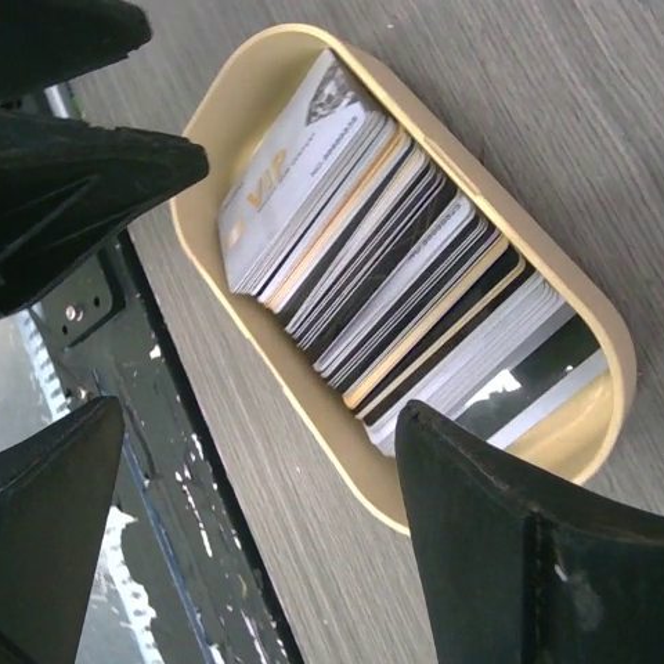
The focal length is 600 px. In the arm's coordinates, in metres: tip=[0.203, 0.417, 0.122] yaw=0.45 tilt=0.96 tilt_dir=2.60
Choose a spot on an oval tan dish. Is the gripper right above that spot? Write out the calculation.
Oval tan dish: at (569, 441)
Spot straight below the gripper: (397, 368)
Gap right in the image: about 0.055 m
Gap up in the image: about -0.020 m
Image right, in the arm's axes = (cos(yaw), sin(yaw)) = (cos(0.45), sin(0.45)) = (0.900, 0.435)
Image up, in the arm's axes = (-sin(yaw), cos(yaw)) = (-0.435, 0.900)
Move = gap right * image right + gap up * image up = 0.055 * (0.900, 0.435) + (-0.020) * (-0.435, 0.900) = (0.058, 0.006) m
New position = tip + move = (0.203, 0.417) + (0.058, 0.006) = (0.261, 0.423) m
Distance to move = sqrt(0.058^2 + 0.006^2) = 0.058 m
Lined up (within 0.02 m)? 0.058 >= 0.02, so no
